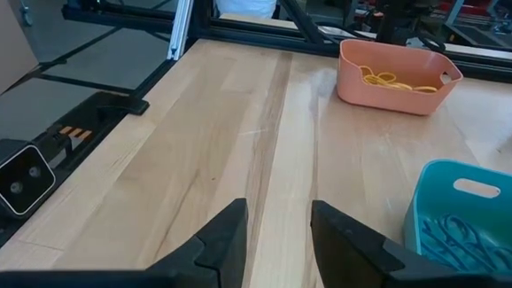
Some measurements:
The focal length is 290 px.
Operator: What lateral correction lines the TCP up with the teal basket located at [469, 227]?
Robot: Right by 6.8 in
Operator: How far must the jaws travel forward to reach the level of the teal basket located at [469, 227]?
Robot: Roughly 4.4 in
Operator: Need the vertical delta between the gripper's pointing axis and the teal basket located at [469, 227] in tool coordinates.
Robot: Down by 3.2 in
